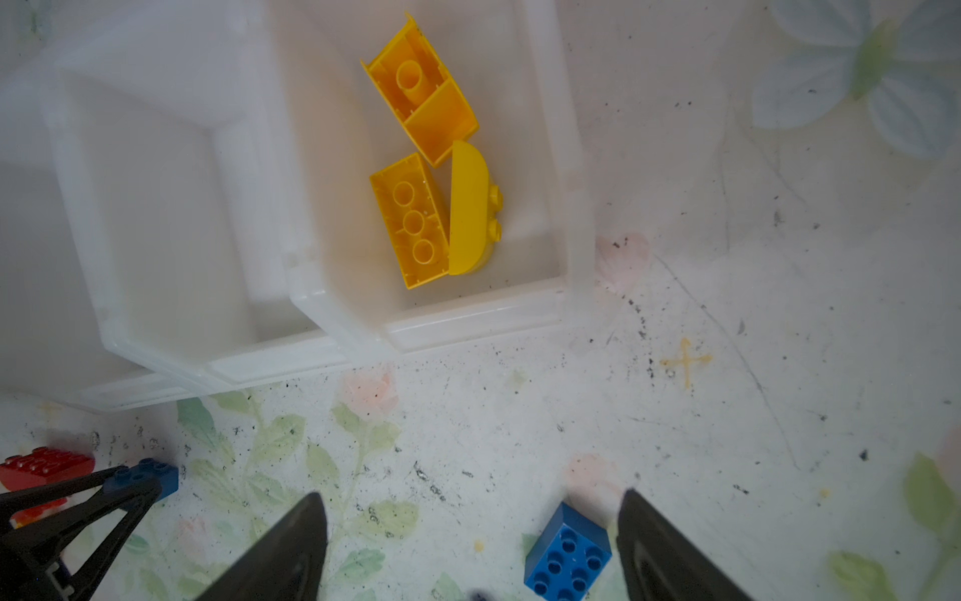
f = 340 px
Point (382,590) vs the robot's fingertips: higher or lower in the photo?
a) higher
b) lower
b
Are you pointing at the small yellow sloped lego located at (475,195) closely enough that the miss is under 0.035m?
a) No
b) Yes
a
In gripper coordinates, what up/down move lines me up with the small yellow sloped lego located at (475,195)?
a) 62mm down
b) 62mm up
b
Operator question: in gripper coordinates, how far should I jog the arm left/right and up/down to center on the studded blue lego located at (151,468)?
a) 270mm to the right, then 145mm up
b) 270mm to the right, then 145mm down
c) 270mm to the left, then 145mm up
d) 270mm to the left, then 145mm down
d
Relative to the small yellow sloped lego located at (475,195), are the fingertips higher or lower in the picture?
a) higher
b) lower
b
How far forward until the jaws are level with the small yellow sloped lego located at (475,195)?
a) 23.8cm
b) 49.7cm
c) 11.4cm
c
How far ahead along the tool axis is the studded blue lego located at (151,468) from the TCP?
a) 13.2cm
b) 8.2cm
a
